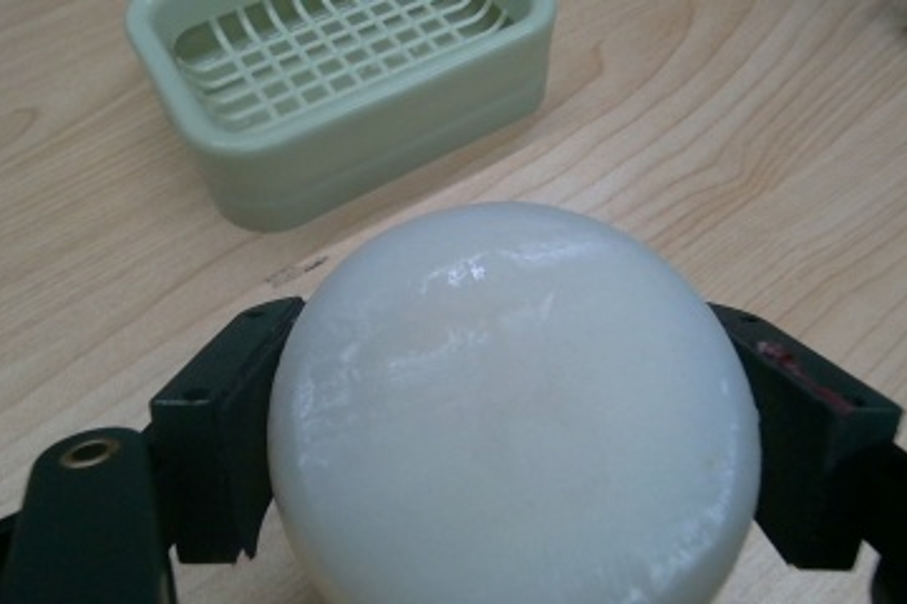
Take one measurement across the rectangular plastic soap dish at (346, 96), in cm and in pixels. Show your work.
True size ≈ 10.8 cm
Edge pixels: (172, 115), (520, 115)
Size in pixels = 520 - 172 = 348 px
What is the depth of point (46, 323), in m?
0.153
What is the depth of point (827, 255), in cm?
16.5
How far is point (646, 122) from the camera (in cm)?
19.0
